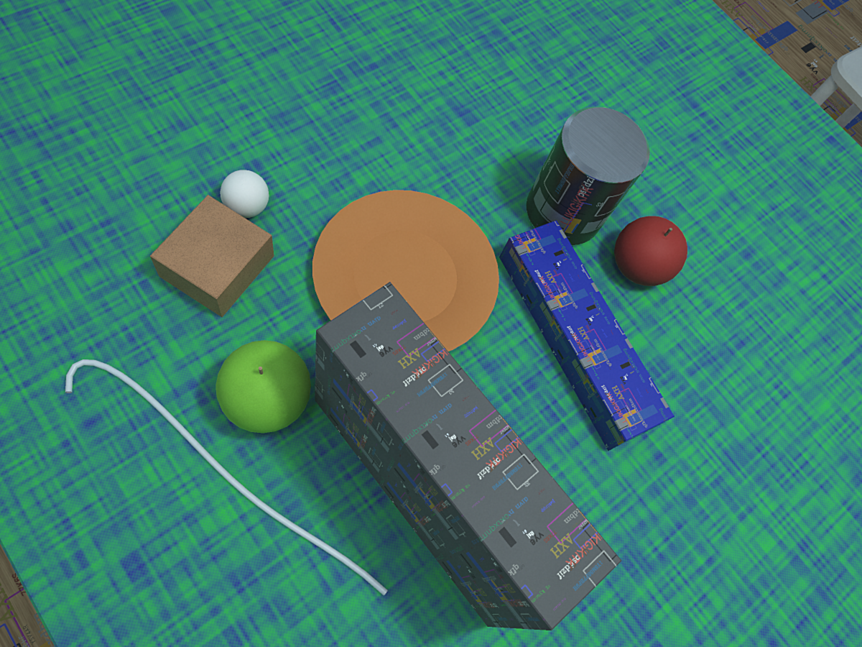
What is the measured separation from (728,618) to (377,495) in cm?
28.7

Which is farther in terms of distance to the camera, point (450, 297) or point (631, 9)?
point (631, 9)

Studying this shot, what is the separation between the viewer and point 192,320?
1.830 feet

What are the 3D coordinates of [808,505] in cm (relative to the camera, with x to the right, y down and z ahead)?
(31.6, 15.2, 58.0)

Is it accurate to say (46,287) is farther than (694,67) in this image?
No

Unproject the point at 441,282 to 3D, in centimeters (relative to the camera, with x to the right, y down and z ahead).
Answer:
(0.9, -3.6, 60.2)

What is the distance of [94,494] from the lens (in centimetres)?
49.6

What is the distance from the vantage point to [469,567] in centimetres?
44.1

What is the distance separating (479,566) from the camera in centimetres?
41.7

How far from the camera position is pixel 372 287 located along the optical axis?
1.934 ft

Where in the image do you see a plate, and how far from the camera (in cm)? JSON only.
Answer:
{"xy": [411, 258], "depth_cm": 60.6}

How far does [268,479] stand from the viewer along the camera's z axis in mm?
519

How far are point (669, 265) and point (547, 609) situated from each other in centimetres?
33.3

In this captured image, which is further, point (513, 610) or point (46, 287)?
point (46, 287)

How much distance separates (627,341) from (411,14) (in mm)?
412

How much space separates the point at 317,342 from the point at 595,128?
0.294 metres

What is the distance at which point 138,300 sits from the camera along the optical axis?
55.7cm

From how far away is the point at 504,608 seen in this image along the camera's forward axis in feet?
1.402
